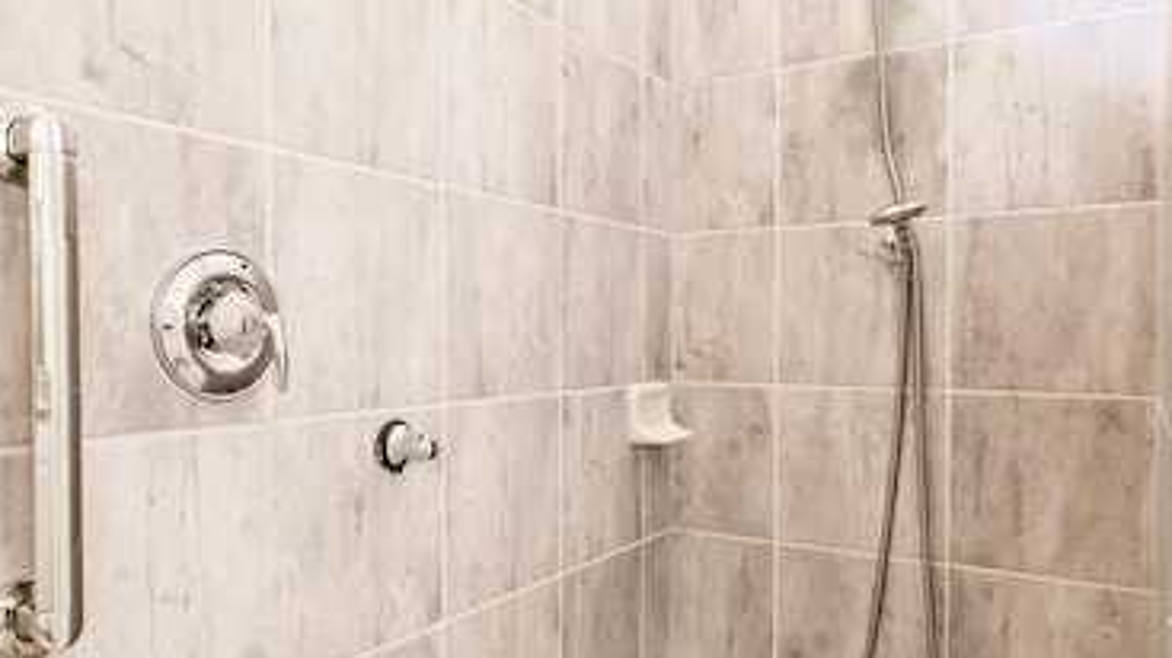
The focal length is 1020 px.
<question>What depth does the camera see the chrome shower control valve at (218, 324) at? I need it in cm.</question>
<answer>About 104.1 centimeters.</answer>
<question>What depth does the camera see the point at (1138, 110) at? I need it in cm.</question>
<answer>About 154.7 centimeters.</answer>
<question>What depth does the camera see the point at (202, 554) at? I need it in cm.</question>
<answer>About 107.2 centimeters.</answer>
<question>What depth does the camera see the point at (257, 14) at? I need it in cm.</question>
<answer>About 112.9 centimeters.</answer>
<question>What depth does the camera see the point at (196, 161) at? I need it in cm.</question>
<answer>About 106.0 centimeters.</answer>
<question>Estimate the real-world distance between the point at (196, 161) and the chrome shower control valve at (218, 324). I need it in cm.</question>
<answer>About 17.3 centimeters.</answer>
